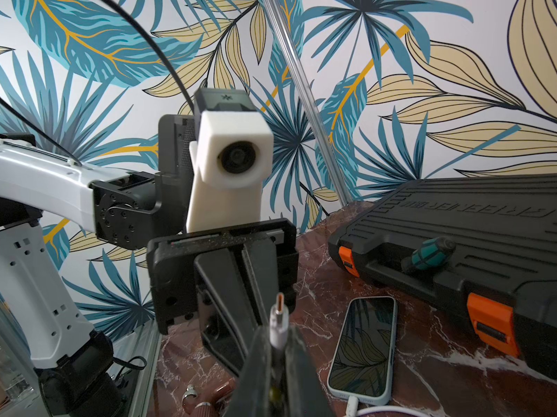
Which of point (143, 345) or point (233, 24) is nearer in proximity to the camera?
point (143, 345)

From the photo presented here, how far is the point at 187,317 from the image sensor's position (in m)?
0.162

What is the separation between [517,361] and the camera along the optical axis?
24.0cm

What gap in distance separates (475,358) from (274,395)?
0.302 meters

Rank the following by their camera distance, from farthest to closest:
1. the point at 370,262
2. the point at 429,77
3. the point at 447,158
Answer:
the point at 447,158
the point at 429,77
the point at 370,262

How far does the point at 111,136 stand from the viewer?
635 mm

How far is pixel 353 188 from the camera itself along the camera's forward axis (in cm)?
85.0

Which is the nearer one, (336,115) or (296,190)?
(336,115)

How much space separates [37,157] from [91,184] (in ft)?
0.320

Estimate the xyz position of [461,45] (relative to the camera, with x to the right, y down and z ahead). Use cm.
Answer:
(31.9, -26.6, 40.8)

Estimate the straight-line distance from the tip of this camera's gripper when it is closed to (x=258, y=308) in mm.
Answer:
28

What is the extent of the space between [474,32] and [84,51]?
2.823ft

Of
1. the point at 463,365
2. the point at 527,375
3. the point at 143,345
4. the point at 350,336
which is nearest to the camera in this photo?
the point at 527,375

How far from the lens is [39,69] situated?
0.569 meters

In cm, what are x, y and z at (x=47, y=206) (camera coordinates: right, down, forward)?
(-24.8, -0.2, 24.9)

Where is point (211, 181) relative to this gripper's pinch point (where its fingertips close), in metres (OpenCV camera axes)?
(-0.034, -0.062, 0.024)

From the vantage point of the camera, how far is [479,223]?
32.3 cm

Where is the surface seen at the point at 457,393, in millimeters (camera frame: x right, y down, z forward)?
(180, 173, 238)

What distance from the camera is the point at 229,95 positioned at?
12.1cm

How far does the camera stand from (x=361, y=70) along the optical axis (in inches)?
23.67

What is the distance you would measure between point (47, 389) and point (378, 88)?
821 mm

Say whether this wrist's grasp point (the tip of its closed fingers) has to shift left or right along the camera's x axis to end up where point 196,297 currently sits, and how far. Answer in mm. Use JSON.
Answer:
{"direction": "left", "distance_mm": 54}

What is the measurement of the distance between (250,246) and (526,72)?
1.620ft

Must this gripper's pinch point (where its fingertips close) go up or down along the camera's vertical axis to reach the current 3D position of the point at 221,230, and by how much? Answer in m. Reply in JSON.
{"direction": "up", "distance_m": 0.035}

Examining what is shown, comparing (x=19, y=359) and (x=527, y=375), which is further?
(x=19, y=359)

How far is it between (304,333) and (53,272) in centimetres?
39.6

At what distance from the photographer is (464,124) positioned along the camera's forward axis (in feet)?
1.494
